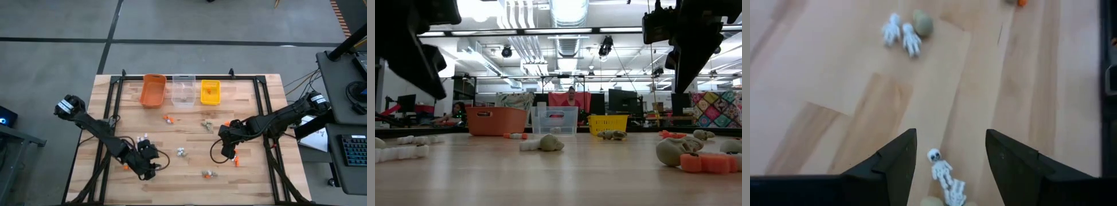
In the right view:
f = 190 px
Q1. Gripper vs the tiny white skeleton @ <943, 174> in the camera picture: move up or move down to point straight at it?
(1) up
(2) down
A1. 2

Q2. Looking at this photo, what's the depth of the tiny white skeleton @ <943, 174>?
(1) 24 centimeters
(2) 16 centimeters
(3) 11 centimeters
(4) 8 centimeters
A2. 2

